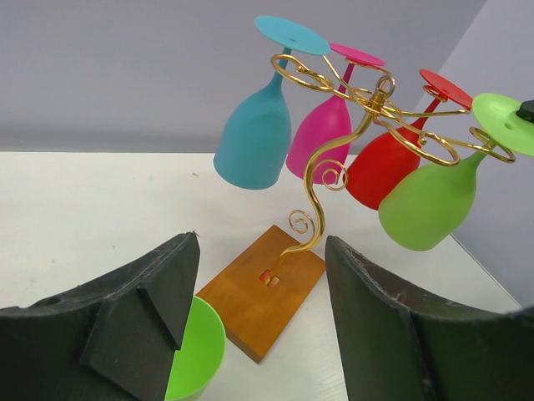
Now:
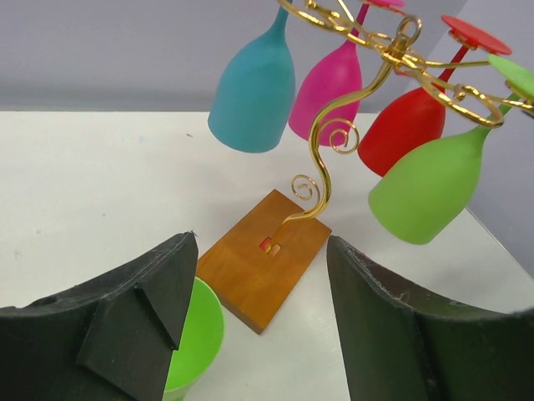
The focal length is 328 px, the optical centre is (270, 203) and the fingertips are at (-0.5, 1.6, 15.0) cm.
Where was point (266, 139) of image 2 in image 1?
[266, 178]
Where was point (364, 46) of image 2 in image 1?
[348, 99]
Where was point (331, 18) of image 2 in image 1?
[319, 79]
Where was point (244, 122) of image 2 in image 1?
[246, 162]
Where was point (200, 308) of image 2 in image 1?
[201, 323]
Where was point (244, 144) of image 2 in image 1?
[246, 182]
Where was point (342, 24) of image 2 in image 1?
[327, 84]
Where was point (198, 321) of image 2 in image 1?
[200, 335]
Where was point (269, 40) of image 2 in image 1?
[268, 94]
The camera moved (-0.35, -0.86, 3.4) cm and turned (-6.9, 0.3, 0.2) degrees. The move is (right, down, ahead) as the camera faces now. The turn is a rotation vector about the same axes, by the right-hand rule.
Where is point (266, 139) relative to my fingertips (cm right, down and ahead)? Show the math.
Match in image 1: (266, 178)
Lens distortion: small
With the camera's turn undone = (266, 178) rotated by (6.9, -0.3, -0.2) degrees = (264, 138)
Parallax in x = 264 - 266 = -2 px, too small to triangulate
Depth: about 33.9 cm
Right of the camera = (x - centre x) * depth / focal length = (266 - 270) * 33.9 / 328 = -0.4 cm
Down from the camera = (y - centre y) * depth / focal length = (139 - 203) * 33.9 / 328 = -6.6 cm
From the fingertips = (right, down, depth) - fingertips = (-0.4, -6.6, 33.9) - (-0.5, 1.6, 15.0) = (0.1, -8.2, 18.9) cm
Between the fingers? no
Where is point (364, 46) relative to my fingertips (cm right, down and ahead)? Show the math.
Match in image 1: (348, 99)
Lens distortion: small
With the camera's turn undone = (348, 99) rotated by (6.9, -0.3, -0.2) degrees = (349, 53)
Parallax in x = 349 - 364 = -15 px
Pixels from centre = 349 - 270 = 79 px
Depth = (focal length * move right - pixels from centre * move ahead) / parallax = (328 * (-0.35) - 79 * 3.4) / (-15) = (-114.8 - 268.6) / (-15) = -383.4 / (-15) = 25.6 cm
Right of the camera: about 7.4 cm
Down from the camera: about -12.4 cm
From the fingertips = (right, down, depth) - fingertips = (7.4, -12.4, 25.6) - (-0.5, 1.6, 15.0) = (7.9, -14.0, 10.6) cm
Between the fingers? no
